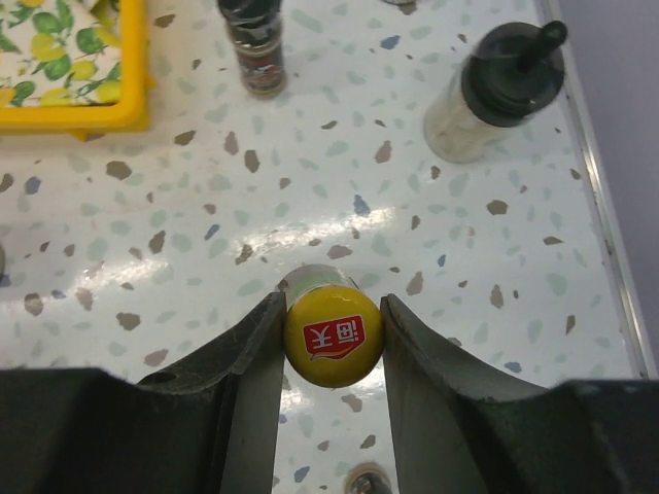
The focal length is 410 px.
**Question:** Along the camera's viewing axis, how much farther is the spot at (402, 214) than the spot at (478, 78)? In centimeters, please. Leave out the unit.
**Answer:** 9.8

**Question:** Assess if the spot at (526, 313) is at a larger distance from the camera than the spot at (259, 313). Return a boolean.
**Answer:** true

**Question:** Distance from camera: which is greater, the spot at (573, 232) or the spot at (58, 426)?
**Answer:** spot at (573, 232)

**Question:** Estimate, in the real 3D scene, the distance from the spot at (526, 313) to the spot at (299, 73). In centimeters, please. Leave out the unit.
**Answer:** 29.5

**Question:** What depth does the camera see the spot at (299, 73) at? In centimeters, please. Leave out the unit.
**Answer:** 35.9

**Question:** how far apart the spot at (58, 426) and the spot at (478, 78)
In centimeters, please. Leave out the unit.
**Answer:** 28.3

**Question:** Checking: how far is the spot at (259, 313) from the spot at (402, 214)? In centimeters, please. Leave out the unit.
**Answer:** 25.7

